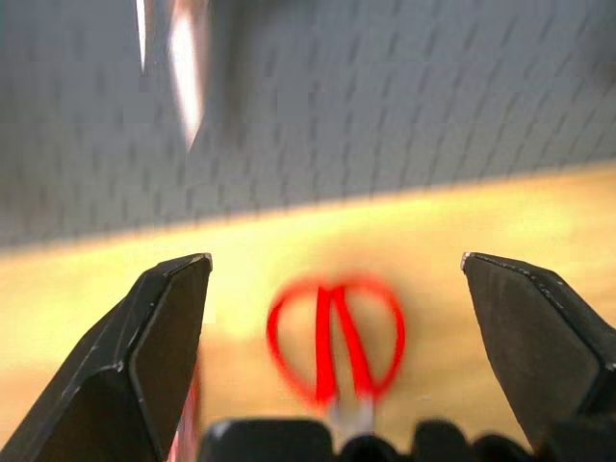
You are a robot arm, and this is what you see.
The distance from the camera to pixel (x=248, y=366) is 236mm.
A straight line from pixel (x=149, y=212) to pixel (x=358, y=72) would be 192mm long.
The camera is separated from the red handles at (x=325, y=339) by 240mm.
Of pixel (x=448, y=177) and pixel (x=104, y=55), the one farther from the camera is pixel (x=448, y=177).
The segment joining pixel (x=248, y=366) and the red handles at (x=325, y=339) has a length of 51mm.
